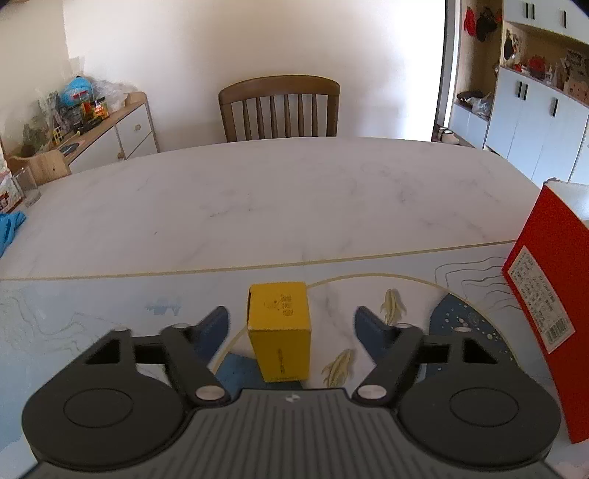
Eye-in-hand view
Please estimate how far the spot at (413, 467) lies from the spot at (236, 39). (Unit: metres)
1.153 metres
Tell me if the spot at (236, 39) is nearer to the camera than 0.4 metres. Answer yes or no.
no
How far off is the spot at (413, 467) from whoever took this picture (metres)?
0.033 metres
More than 0.71 metres between the camera and the spot at (203, 185)? Answer yes or no.
no
distance from the spot at (203, 185) to the spot at (417, 34) (metres)?
1.127 metres
please estimate depth for the spot at (417, 34)
(Unit: metres)
0.813 metres
What distance separates the spot at (307, 23) from the spot at (315, 184) (metres)?
0.879 metres
